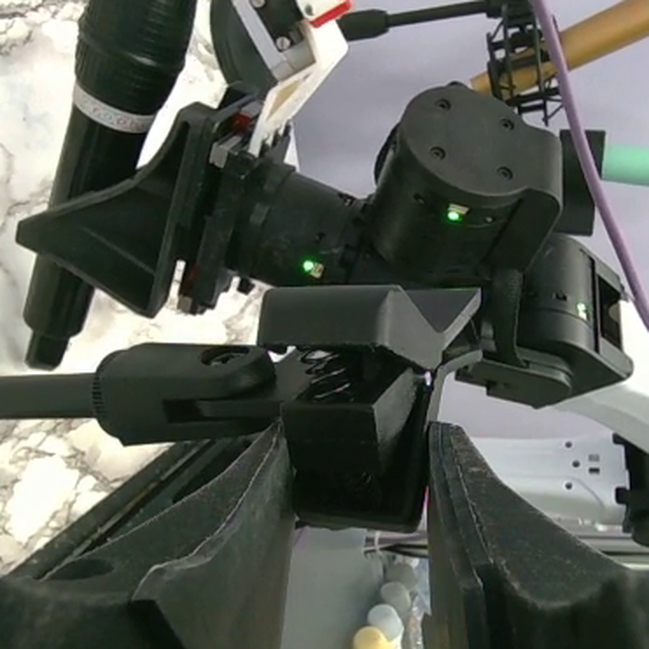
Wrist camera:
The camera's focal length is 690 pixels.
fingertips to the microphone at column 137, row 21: 225 millimetres.
